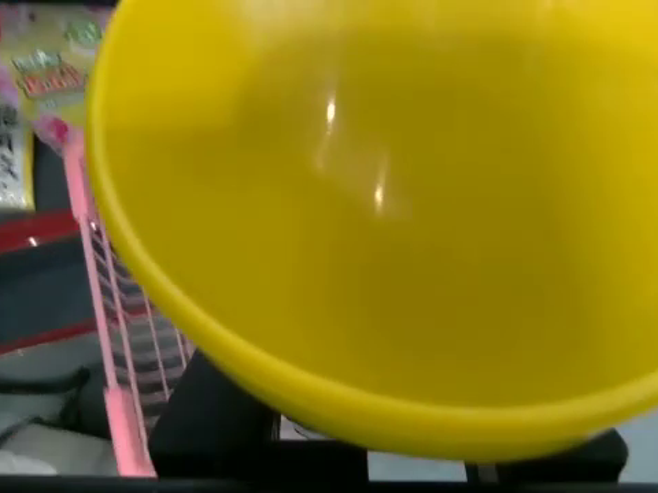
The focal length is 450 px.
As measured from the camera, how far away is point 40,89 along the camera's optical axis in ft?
1.686

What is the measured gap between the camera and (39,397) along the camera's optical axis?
95.2 cm

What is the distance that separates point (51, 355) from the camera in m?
0.972

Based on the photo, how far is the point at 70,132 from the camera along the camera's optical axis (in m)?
0.563

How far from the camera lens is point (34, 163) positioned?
1.976ft

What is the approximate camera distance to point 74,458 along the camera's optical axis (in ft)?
2.463

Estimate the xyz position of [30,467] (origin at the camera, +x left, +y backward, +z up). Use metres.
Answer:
(0.502, -0.743, -0.373)

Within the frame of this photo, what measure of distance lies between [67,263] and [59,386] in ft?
0.882

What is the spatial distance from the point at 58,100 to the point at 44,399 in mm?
721

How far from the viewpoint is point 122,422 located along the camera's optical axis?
33.6 centimetres

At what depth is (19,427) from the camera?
766mm

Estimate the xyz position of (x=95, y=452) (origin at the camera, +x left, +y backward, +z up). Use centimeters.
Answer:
(40.5, -76.5, -35.8)

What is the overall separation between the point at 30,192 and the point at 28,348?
542mm

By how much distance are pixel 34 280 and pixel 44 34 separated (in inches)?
25.36

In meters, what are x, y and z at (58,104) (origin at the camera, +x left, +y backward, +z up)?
(0.325, -0.532, 0.170)

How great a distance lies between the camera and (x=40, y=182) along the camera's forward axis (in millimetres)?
598

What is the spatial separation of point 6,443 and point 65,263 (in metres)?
0.365
